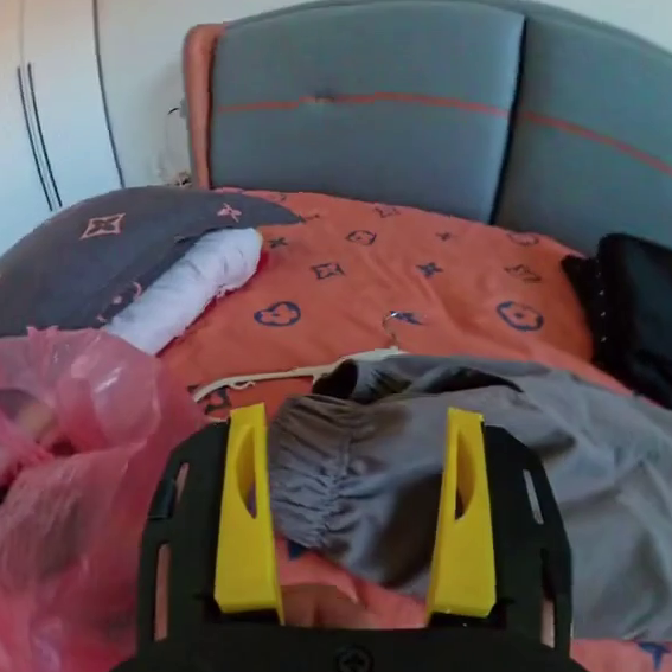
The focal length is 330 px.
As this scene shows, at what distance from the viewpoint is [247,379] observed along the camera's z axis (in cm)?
40.5

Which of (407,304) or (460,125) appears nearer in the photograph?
(407,304)

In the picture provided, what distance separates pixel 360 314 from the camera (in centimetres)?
51.0

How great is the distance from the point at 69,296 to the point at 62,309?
0.02m

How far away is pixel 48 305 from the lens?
337mm

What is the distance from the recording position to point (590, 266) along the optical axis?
0.56m

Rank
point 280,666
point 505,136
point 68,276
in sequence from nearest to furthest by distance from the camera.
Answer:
point 280,666, point 68,276, point 505,136

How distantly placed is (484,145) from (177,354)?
0.88 meters

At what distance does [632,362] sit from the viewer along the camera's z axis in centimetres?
36.7

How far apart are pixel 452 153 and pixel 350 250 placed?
0.44 metres

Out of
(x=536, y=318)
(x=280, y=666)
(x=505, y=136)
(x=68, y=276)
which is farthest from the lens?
(x=505, y=136)

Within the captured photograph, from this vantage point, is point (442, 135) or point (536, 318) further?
point (442, 135)

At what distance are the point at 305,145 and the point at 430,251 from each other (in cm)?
60.4

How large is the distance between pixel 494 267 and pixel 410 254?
0.574 ft

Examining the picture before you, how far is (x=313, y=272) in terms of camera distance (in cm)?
64.1

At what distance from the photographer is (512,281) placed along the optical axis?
60.3cm

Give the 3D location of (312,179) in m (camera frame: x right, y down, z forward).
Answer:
(-0.076, -0.510, 1.045)

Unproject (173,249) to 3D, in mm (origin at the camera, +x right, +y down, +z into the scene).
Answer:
(-245, -140, 479)

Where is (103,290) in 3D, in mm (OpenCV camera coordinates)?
(-313, -75, 397)

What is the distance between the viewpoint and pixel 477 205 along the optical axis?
33.92 inches

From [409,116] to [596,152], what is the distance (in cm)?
49.7

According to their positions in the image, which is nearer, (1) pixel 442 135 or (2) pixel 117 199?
(2) pixel 117 199

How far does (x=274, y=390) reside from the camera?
0.39 metres
